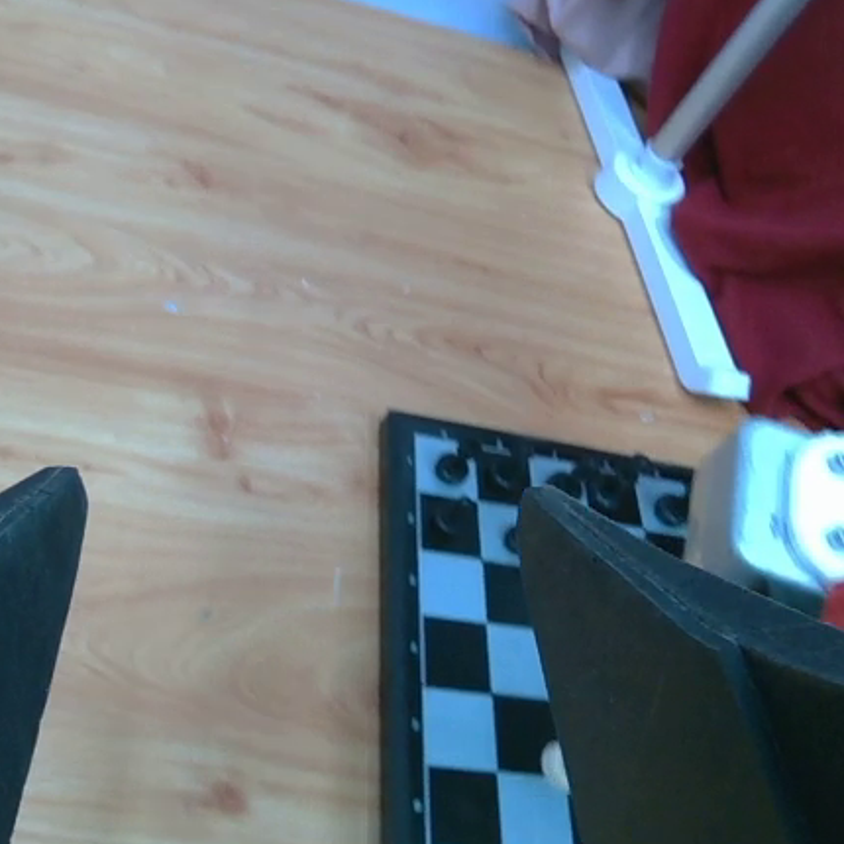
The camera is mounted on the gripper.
The TCP must translate sideways to align with the black-and-white checkered chessboard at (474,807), by 71 mm to the right.
In the gripper's forward direction, the gap from the tips to the black-and-white checkered chessboard measures 12 mm.
